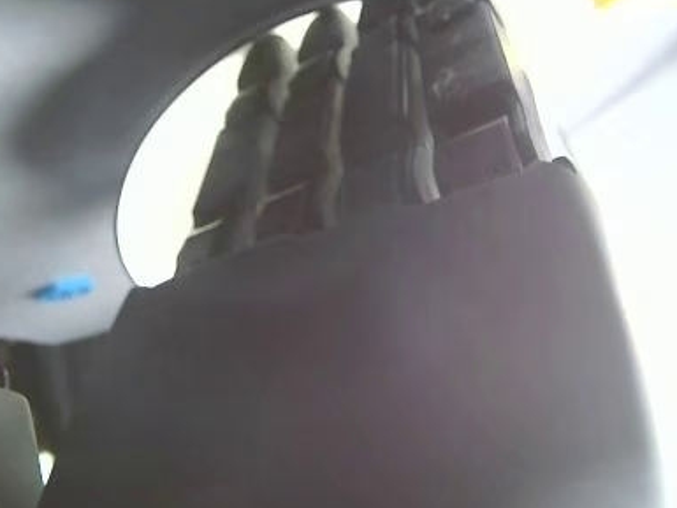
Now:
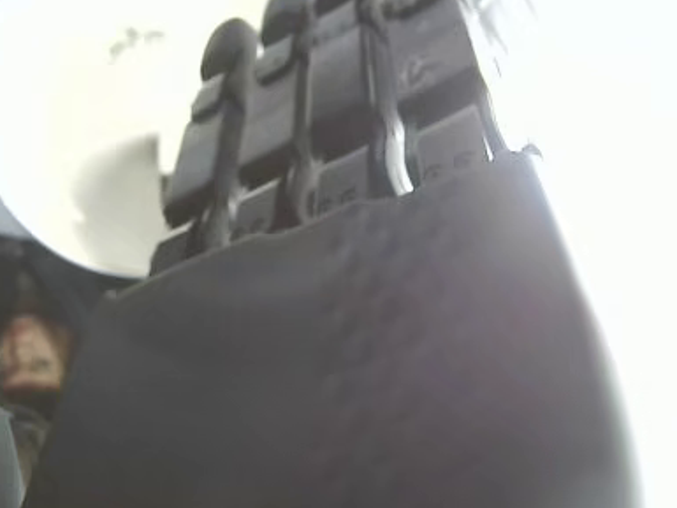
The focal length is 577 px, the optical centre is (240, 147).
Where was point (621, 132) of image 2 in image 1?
[672, 341]
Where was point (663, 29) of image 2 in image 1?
out of view
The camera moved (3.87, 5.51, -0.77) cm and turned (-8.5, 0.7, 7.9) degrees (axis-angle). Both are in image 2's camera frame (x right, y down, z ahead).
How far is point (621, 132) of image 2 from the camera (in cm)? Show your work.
Same point in image 1: (672, 341)
Lens distortion: small
With the camera's turn undone = (672, 341) rotated by (8.5, -0.7, -7.9) degrees = (664, 191)
Disparity in y = 191 − 132 = 59 px
Pixels from centre = 191 − 147 = 44 px
Depth = (focal length × move down − pixels from centre × move ahead) / disparity = (577 × 5.51 − 44 × (-0.77)) / 59 = (3179.27 − (-33.88)) / 59 = 3213.15 / 59 = 54.5 cm
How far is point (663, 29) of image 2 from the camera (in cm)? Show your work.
Same point in image 1: out of view, so can't triangulate
Depth by eye ≈ 45.0 cm
